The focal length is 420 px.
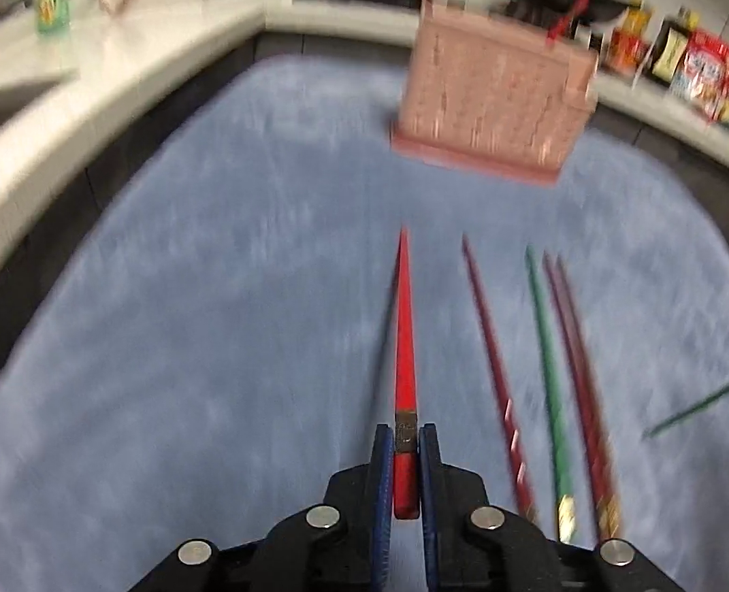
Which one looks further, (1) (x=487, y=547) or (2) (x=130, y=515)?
(2) (x=130, y=515)

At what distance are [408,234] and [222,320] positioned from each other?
15.0cm

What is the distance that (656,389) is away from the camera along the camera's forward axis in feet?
0.81

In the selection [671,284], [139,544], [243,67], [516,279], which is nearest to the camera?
[139,544]

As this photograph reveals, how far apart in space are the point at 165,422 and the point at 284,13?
0.73 m

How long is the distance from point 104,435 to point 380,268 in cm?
20.1

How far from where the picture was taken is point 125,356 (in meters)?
0.21

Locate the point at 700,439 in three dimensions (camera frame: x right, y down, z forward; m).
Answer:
(0.246, 0.103, 0.222)

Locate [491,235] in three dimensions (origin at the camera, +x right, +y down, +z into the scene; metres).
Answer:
(0.102, -0.050, 0.327)

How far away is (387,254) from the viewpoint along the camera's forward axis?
292 mm

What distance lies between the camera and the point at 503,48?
0.994 ft

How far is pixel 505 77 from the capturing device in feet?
1.06

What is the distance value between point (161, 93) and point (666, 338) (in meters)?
0.58

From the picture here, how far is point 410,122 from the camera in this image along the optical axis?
0.38 metres

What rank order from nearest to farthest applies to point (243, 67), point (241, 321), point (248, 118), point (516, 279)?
point (241, 321), point (516, 279), point (248, 118), point (243, 67)

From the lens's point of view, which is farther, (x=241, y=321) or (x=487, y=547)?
(x=241, y=321)

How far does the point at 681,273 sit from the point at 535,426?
0.29m

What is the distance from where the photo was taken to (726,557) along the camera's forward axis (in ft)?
0.52

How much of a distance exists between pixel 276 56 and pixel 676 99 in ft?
3.37

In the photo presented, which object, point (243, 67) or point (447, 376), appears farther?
point (243, 67)

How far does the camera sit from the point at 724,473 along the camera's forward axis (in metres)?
0.20

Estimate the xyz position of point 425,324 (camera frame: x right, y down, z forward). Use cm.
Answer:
(3.8, 1.8, 25.6)

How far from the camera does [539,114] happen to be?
1.143ft
